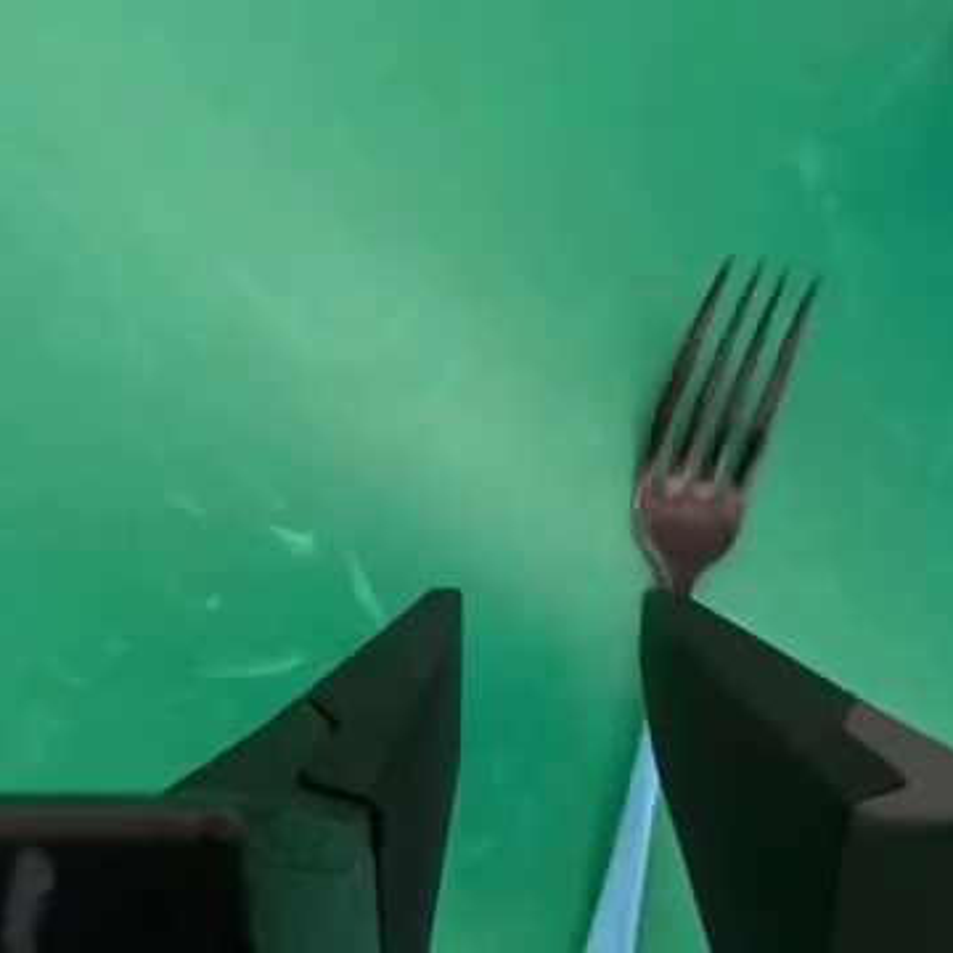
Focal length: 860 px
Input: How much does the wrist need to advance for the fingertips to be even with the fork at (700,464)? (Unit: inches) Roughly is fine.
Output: Close to 2 in.
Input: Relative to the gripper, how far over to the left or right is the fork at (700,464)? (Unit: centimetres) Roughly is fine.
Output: Just about 3 cm to the right.
